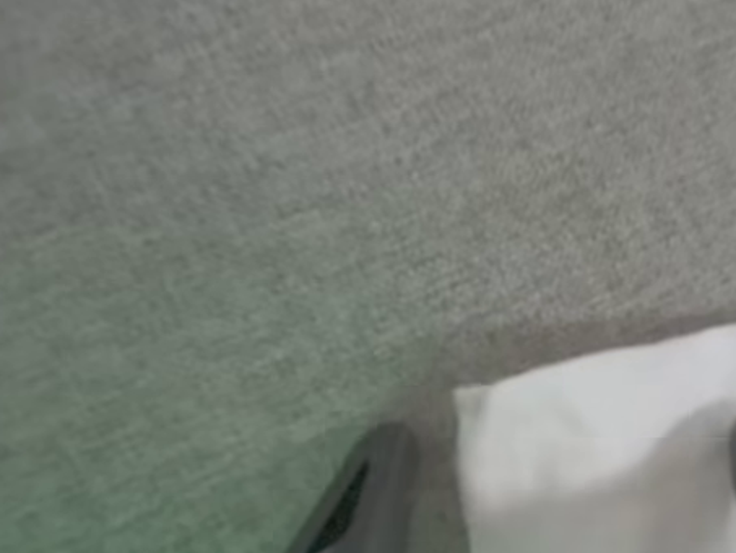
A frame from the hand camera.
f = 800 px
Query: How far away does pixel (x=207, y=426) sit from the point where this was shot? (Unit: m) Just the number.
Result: 0.123
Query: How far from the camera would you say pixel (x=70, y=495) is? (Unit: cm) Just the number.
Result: 12.3
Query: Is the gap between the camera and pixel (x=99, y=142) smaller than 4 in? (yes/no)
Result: No.
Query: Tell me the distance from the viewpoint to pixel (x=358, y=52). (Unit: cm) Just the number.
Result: 13.4
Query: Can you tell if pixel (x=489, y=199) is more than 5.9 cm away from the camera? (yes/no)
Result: Yes.
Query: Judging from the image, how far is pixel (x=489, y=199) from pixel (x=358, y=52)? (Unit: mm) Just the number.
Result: 31
